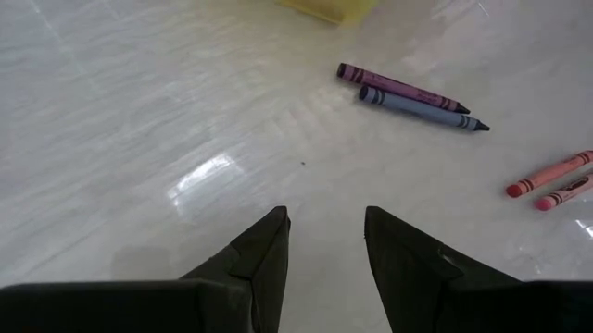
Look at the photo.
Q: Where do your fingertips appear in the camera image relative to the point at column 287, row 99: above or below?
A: below
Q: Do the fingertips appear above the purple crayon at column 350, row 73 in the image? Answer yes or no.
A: no
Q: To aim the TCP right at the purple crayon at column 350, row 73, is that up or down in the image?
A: up
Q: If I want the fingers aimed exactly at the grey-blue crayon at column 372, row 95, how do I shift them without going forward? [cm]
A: right 3.3 centimetres, then up 3.6 centimetres
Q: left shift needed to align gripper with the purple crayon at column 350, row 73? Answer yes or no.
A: no
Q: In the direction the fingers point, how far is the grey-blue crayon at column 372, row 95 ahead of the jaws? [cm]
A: 8.4 centimetres
